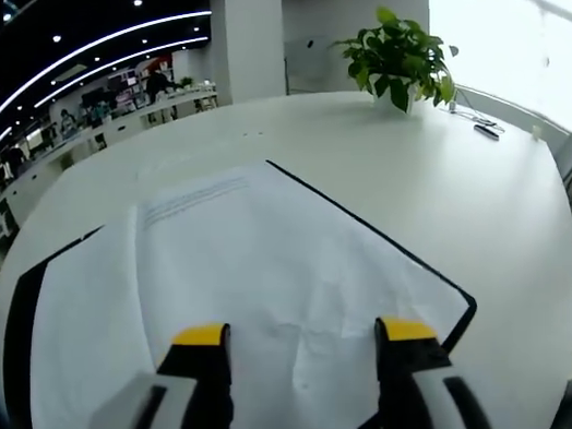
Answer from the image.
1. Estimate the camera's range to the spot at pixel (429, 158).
I'd estimate 32.6 centimeters.
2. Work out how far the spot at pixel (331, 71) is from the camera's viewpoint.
The camera is 257.6 centimeters from the spot at pixel (331, 71).
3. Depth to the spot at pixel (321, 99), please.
Its depth is about 86.5 centimeters.
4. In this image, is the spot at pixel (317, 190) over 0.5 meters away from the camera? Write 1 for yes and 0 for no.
0
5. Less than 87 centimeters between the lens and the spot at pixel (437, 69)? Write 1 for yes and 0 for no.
1
